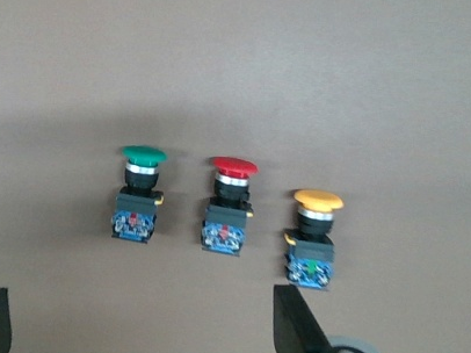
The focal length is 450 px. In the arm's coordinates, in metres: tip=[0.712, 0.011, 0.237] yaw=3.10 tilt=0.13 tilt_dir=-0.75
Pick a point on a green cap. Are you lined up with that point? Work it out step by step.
Green cap: pixel (146, 157)
Spot straight below the gripper: (183, 189)
Gap right in the picture ≈ -0.028 m
Gap up in the picture ≈ 0.031 m
Picture right, in the arm's axes = (cos(yaw), sin(yaw)) = (cos(3.10), sin(3.10)) = (-0.999, 0.042)
Picture up, in the arm's axes = (-sin(yaw), cos(yaw)) = (-0.042, -0.999)
Move = gap right * picture right + gap up * picture up = -0.028 * (-0.999, 0.042) + 0.031 * (-0.042, -0.999) = (0.027, -0.032) m
New position = tip + move = (0.712, 0.011) + (0.027, -0.032) = (0.739, -0.021) m
Distance to move = sqrt(0.027^2 + (-0.032)^2) = 0.042 m
Lined up (within 0.02 m)? 0.042 >= 0.02, so no
